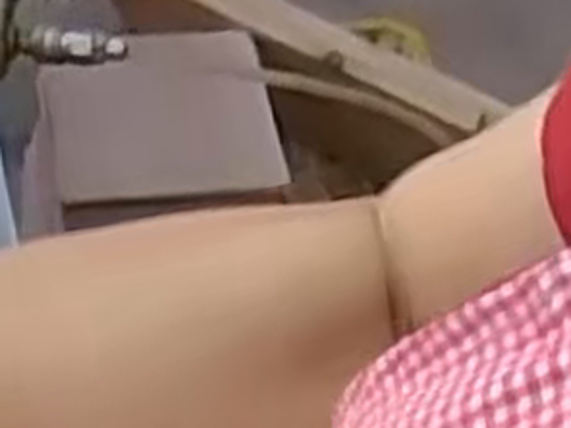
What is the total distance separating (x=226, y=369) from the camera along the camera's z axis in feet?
1.152

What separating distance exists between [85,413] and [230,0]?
3.225 feet

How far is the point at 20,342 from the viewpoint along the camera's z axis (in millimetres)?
337

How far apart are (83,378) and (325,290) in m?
0.061

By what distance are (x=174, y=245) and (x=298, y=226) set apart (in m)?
0.030

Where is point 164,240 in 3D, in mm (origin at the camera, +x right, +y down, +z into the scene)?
(-29, 6, 364)

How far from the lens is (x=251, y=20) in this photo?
4.249 ft

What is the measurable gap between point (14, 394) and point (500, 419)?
135mm

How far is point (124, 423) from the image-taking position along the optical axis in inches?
13.63

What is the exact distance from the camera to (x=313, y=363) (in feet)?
1.166

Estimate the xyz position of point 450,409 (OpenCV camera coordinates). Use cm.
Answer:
(2.8, 3.3, 25.3)

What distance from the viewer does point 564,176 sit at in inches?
12.22

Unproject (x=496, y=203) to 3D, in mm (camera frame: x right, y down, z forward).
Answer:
(49, -2, 352)

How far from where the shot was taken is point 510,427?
23.9 centimetres

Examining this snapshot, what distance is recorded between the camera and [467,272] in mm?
356

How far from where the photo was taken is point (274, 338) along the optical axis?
35.4cm
